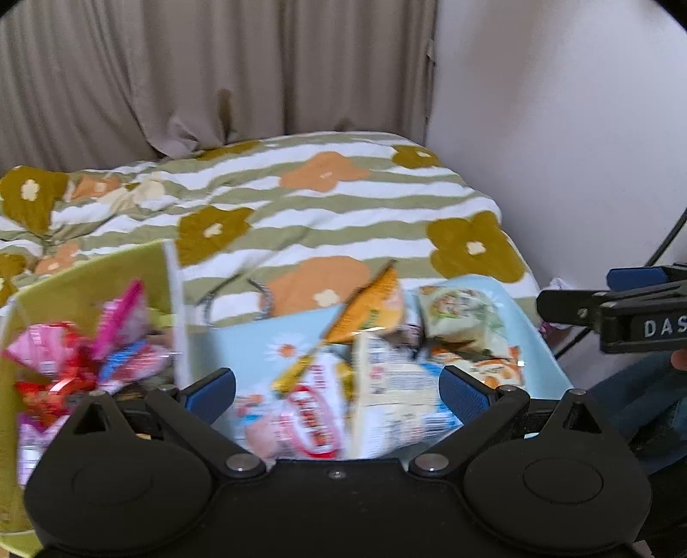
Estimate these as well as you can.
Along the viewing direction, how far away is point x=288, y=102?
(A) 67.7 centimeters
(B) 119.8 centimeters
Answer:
(B) 119.8 centimeters
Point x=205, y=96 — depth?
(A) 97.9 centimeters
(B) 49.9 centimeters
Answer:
(A) 97.9 centimeters
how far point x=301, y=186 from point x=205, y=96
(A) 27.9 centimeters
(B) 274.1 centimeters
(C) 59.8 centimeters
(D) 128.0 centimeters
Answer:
(C) 59.8 centimeters
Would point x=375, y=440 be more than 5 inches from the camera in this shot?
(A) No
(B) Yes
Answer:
(B) Yes
